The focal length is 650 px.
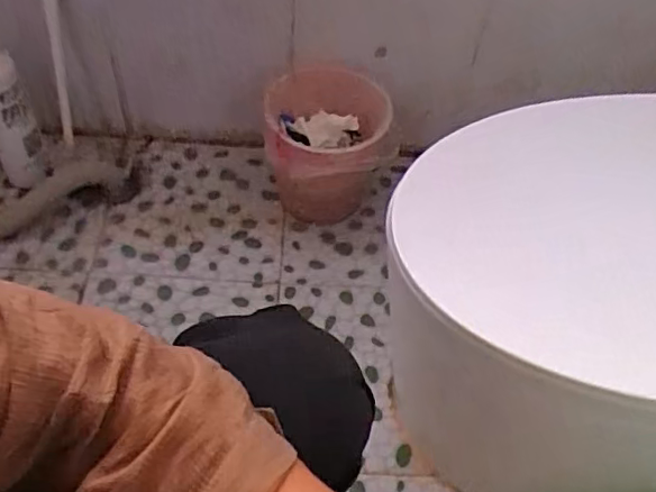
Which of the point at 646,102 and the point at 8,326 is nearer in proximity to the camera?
the point at 8,326

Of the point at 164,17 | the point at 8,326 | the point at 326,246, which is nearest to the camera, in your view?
the point at 8,326

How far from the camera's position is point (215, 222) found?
1.155m

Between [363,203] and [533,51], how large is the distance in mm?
451

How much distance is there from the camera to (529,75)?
1.260m

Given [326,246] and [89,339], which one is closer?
[89,339]

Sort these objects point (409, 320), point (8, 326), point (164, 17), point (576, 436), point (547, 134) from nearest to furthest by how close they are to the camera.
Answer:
point (8, 326) → point (547, 134) → point (576, 436) → point (409, 320) → point (164, 17)

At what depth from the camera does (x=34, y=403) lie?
0.307m

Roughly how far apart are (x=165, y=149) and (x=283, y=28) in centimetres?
32.5

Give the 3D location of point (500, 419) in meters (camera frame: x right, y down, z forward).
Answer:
(0.222, 0.223, 0.833)

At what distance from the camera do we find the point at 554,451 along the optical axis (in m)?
0.790

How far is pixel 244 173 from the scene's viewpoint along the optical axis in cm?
122.4

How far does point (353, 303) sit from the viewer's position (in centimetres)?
105.4

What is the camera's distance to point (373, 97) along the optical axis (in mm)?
1112

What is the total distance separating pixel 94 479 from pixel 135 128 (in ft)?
3.263

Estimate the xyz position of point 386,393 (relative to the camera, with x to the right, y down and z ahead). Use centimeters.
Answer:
(8.8, 22.0, 96.3)

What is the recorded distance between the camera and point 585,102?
0.714 metres

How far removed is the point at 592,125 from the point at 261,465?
21.44 inches

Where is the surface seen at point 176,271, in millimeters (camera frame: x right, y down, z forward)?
(-255, 43, 1091)

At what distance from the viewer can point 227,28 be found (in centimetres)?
126.1

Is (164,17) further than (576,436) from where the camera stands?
Yes

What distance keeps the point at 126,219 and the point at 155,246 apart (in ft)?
0.284

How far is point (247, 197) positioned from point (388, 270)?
0.311m
